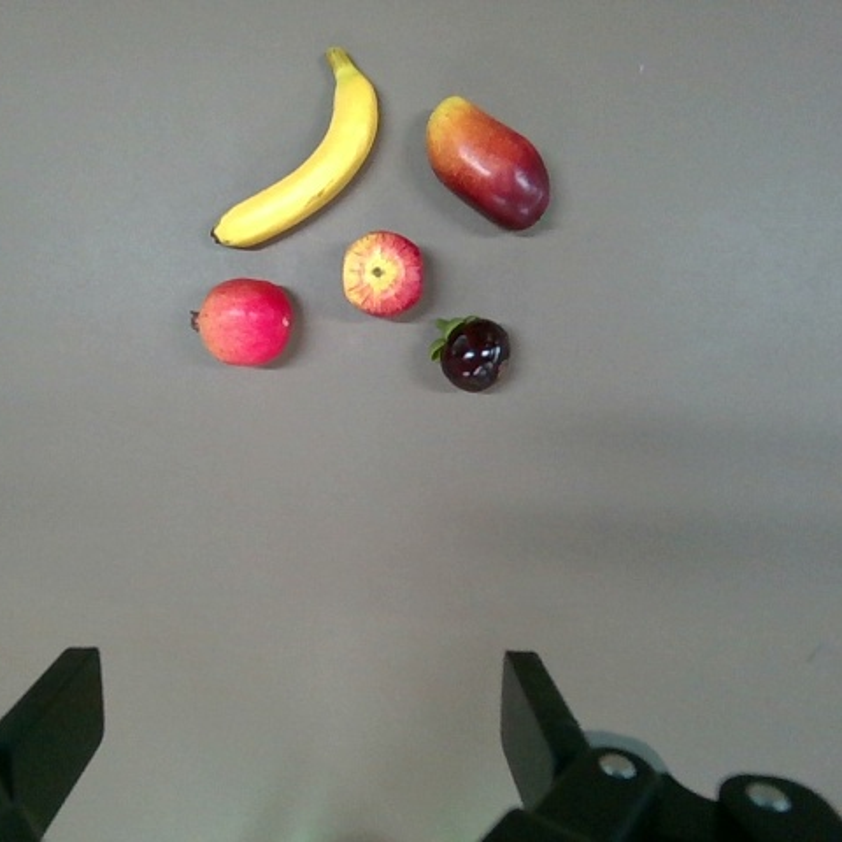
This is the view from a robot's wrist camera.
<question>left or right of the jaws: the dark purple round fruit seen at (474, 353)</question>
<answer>right</answer>
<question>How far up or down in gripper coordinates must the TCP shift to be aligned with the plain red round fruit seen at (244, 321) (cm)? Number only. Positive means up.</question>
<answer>11.5</answer>
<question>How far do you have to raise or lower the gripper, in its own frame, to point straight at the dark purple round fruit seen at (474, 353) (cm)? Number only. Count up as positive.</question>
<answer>8.9</answer>
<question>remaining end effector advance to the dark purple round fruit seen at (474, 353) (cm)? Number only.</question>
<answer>39.6</answer>
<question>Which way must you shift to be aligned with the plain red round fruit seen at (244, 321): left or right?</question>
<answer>left</answer>
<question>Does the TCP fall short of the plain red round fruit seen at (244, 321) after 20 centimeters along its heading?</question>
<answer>Yep.</answer>
